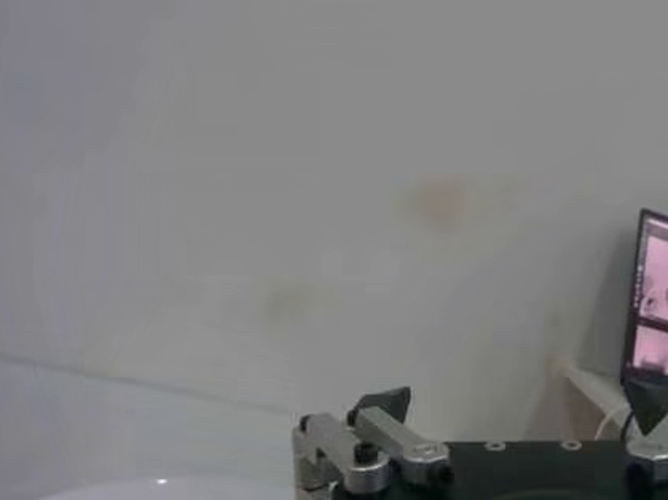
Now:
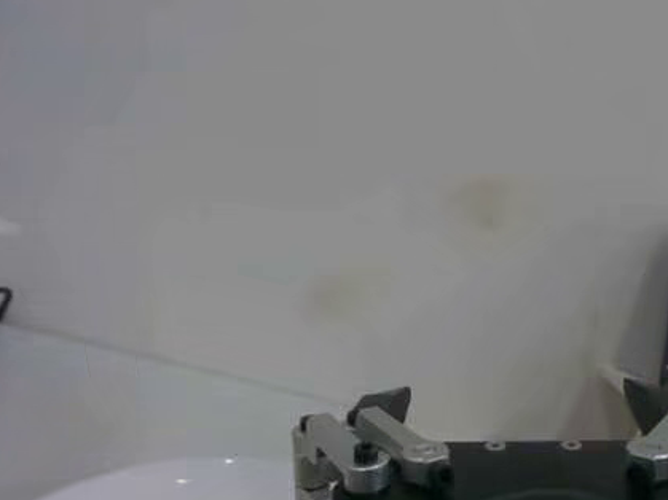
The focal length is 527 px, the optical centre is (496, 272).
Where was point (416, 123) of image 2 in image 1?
[366, 124]
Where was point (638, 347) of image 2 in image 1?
[600, 346]
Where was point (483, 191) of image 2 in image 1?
[438, 193]
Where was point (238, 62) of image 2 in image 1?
[175, 63]
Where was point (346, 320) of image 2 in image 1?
[299, 329]
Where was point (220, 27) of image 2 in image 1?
[155, 27]
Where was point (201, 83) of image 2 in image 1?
[136, 85]
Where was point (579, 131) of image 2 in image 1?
[533, 130]
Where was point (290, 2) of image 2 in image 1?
[230, 0]
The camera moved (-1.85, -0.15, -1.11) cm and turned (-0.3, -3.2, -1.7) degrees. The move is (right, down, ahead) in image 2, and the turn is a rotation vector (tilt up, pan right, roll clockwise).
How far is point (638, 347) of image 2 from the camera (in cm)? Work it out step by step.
Same point in image 1: (600, 346)
Lens distortion: small
With the camera's turn undone = (600, 346) rotated by (0.3, 3.2, 1.7) degrees = (629, 348)
Disparity in x = 629 - 638 = -9 px, too small to triangulate
Estimated depth ≈ 79.8 cm
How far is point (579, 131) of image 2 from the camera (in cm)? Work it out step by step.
Same point in image 1: (533, 130)
Lens distortion: small
With the camera's turn undone = (533, 130) rotated by (0.3, 3.2, 1.7) degrees = (567, 128)
Disparity in x = 567 - 579 = -12 px
Pixels from centre = 567 - 496 = 71 px
Depth = (focal length × move right - pixels from centre × move ahead) / disparity = (527 × (-1.85) - 71 × (-1.11)) / (-12) = (-974.95 - (-78.81)) / (-12) = -896.14 / (-12) = 74.7 cm
